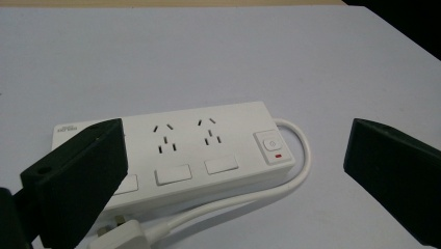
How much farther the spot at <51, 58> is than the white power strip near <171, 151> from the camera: 3 inches.
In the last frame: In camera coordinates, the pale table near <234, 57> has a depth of 14 inches.
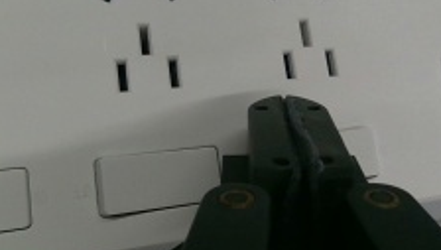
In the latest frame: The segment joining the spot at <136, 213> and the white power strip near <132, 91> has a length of 1 inch.
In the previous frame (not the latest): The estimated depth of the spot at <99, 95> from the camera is 10 inches.
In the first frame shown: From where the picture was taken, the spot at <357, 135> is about 3 inches away.
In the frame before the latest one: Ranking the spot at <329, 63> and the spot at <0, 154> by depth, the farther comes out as the spot at <329, 63>.
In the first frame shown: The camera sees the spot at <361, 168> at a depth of 3 inches.
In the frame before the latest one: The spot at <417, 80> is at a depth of 17 inches.
